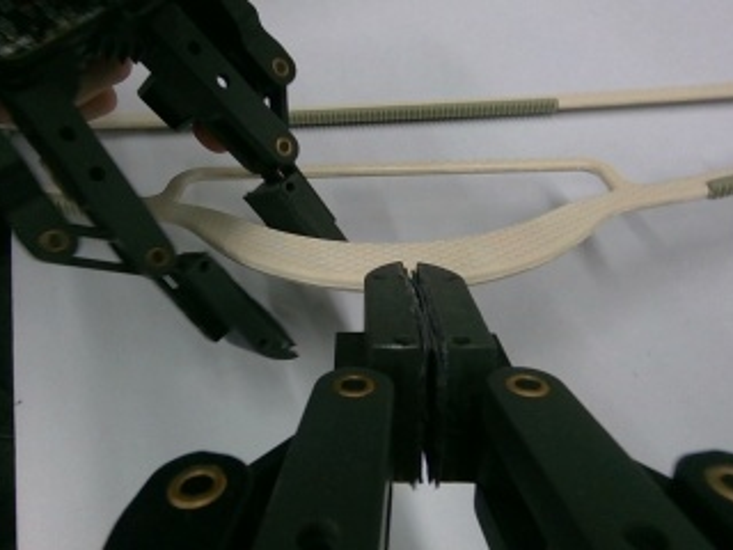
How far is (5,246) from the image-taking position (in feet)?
0.779

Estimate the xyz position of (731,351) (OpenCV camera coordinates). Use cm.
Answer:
(12.0, 2.5, 16.2)

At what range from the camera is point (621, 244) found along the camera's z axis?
0.604 feet

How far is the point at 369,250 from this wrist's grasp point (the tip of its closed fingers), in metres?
0.016

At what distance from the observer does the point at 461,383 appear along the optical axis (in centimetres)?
7.4

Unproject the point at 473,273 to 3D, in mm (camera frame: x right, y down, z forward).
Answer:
(25, 0, 115)

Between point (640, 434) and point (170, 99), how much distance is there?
0.567 feet

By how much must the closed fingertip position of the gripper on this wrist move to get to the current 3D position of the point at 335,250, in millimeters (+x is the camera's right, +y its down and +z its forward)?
(-16, -12, 6)

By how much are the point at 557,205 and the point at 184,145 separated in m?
0.160

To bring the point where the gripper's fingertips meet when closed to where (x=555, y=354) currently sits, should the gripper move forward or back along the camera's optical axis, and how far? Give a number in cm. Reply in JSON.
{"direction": "forward", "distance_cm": 5.3}

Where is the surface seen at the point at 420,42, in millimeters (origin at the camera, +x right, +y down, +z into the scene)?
(27, -115, 245)

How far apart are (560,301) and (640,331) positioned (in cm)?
2.7

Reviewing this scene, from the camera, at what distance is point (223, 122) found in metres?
0.143

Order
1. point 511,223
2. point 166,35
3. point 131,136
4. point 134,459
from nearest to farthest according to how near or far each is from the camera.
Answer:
1. point 166,35
2. point 134,459
3. point 511,223
4. point 131,136

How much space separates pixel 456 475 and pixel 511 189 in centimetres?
14.5

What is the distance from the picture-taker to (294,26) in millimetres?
256

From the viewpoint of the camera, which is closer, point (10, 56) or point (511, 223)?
point (10, 56)

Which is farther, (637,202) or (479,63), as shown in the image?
(479,63)

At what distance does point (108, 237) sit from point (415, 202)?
0.115 m

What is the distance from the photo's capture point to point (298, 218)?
14.6cm

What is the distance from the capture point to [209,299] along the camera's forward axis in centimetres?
13.1

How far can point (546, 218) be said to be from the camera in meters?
0.131

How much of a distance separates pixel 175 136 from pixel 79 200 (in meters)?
0.117

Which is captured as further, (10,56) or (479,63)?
(479,63)

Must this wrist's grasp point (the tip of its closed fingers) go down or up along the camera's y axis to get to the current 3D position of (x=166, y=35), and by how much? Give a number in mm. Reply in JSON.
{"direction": "up", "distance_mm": 66}

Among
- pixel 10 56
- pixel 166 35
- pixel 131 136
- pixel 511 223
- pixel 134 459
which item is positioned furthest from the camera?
pixel 131 136

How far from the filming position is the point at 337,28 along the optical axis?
25.4 centimetres
